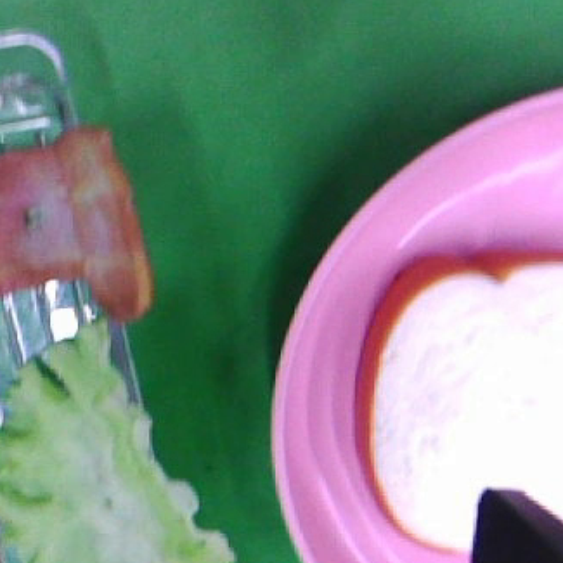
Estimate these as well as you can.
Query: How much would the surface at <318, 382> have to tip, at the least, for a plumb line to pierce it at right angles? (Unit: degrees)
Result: 37 degrees
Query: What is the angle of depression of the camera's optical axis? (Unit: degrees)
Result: 81 degrees
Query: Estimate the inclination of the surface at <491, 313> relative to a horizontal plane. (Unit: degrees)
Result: 11 degrees
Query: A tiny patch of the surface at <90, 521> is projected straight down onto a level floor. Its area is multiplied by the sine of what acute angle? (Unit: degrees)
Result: 46 degrees
